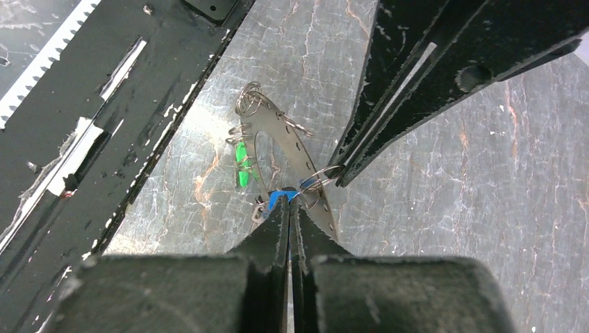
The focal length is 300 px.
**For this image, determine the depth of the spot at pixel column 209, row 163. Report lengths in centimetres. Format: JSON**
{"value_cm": 30.9}

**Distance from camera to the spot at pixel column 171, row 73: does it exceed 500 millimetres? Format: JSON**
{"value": false}

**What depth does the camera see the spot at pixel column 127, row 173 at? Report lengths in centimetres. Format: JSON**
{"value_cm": 28.4}

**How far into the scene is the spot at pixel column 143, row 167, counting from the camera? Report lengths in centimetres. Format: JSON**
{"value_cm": 28.9}

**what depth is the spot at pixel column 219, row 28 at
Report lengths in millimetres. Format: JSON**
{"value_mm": 326}

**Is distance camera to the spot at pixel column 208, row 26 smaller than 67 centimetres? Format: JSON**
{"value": true}

